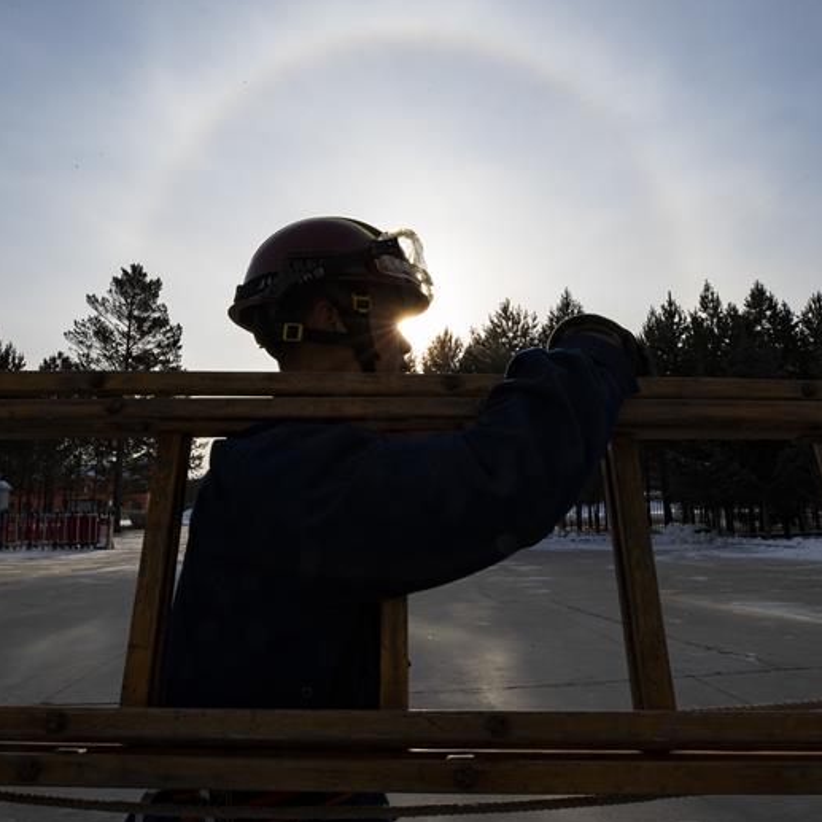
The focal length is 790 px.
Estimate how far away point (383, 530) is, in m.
0.83
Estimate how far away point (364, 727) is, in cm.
85.3
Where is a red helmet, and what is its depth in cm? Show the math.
Position in the image: (329, 272)
Opposite edges: (236, 294), (423, 252)
Apparent size = √((423 − 236)² + (294 − 252)²) = 192 px
Real size ≈ 29.0 cm
Depth = focal length × real size / apparent size = 790 × 29.0 / 192 = 119.3 cm
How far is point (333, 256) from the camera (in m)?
1.16
